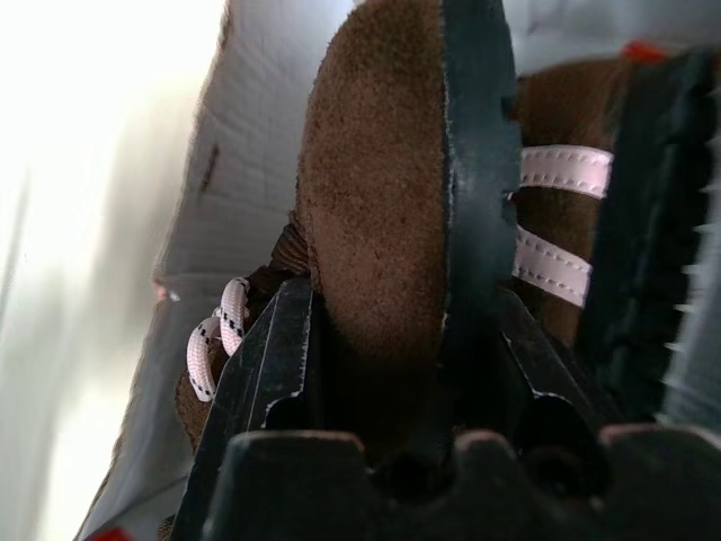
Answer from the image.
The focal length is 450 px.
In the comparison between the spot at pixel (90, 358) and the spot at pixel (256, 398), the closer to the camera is the spot at pixel (256, 398).
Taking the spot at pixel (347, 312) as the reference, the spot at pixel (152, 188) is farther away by 12 cm.
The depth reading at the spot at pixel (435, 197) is 6 cm.
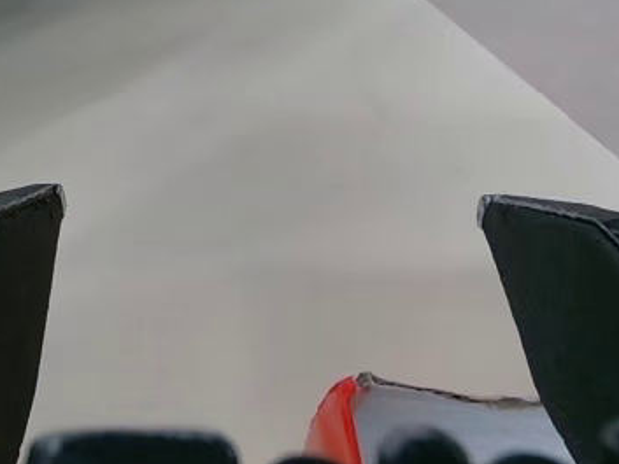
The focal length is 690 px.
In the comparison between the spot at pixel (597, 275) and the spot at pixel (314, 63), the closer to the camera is the spot at pixel (597, 275).
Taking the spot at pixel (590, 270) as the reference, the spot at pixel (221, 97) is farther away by 22 cm.
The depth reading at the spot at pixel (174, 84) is 30 cm.
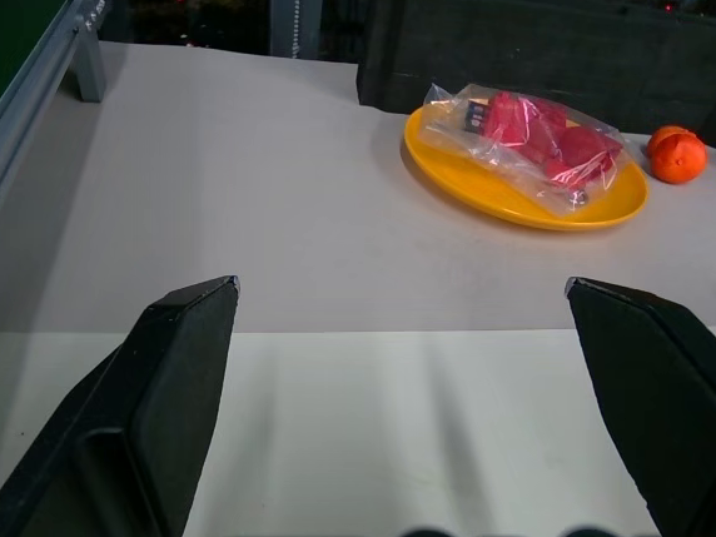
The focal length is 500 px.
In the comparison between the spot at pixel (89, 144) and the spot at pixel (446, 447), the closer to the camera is the spot at pixel (446, 447).
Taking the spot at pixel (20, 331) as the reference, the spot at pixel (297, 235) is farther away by 8 cm.
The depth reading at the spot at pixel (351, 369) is 21 cm.
